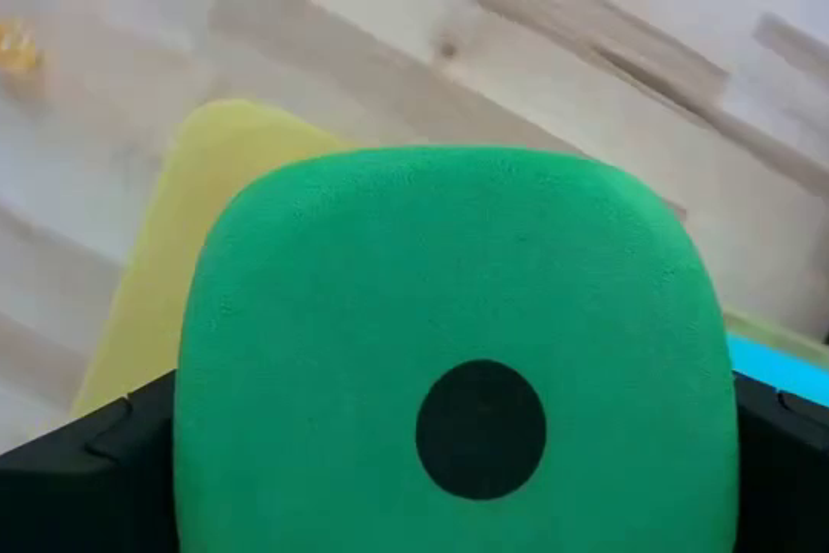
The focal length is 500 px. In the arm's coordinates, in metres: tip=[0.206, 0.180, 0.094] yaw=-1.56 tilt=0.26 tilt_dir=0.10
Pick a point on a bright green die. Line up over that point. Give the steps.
Bright green die: at (449, 354)
Going straight down, the gripper lands at: (450, 358)
Offset right in the image ≈ -0.003 m
Offset up in the image ≈ 0.013 m
Image right, in the arm's axes = (cos(yaw), sin(yaw)) = (cos(-1.56), sin(-1.56)) = (0.011, -1.000)
Image up, in the arm's axes = (-sin(yaw), cos(yaw)) = (1.000, 0.011)
Move = offset right × image right + offset up × image up = -0.003 × (0.011, -1.000) + 0.013 × (1.000, 0.011) = (0.013, 0.003) m
Goal = tip + move = (0.206, 0.180) + (0.013, 0.003) = (0.219, 0.183) m
Distance to move = √(0.013² + 0.003²) = 0.013 m
Lined up before moving (within 0.02 m)? 0.013 < 0.02, so yes
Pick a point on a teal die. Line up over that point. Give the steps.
Teal die: at (327, 338)
Going straight down, the gripper lands at: (450, 358)
Offset right in the image ≈ -0.019 m
Offset up in the image ≈ 0.015 m
Image right, in the arm's axes = (cos(yaw), sin(yaw)) = (cos(-1.56), sin(-1.56)) = (0.011, -1.000)
Image up, in the arm's axes = (-sin(yaw), cos(yaw)) = (1.000, 0.011)
Move = offset right × image right + offset up × image up = -0.019 × (0.011, -1.000) + 0.015 × (1.000, 0.011) = (0.015, 0.019) m
Goal = tip + move = (0.206, 0.180) + (0.015, 0.019) = (0.221, 0.199) m
Distance to move = √(0.015² + 0.019²) = 0.024 m
Lined up before moving (within 0.02 m)? 0.024 ≥ 0.02, so no
